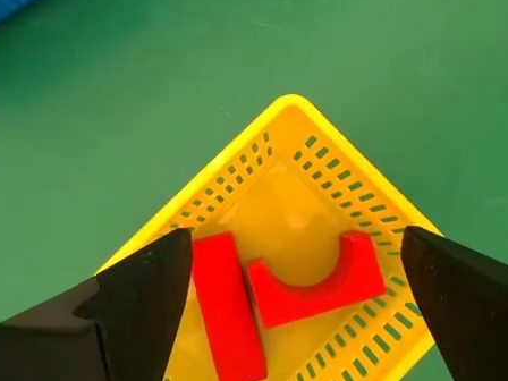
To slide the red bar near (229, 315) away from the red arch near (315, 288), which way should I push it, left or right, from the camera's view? left
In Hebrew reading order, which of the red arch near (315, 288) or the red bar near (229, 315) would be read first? the red arch
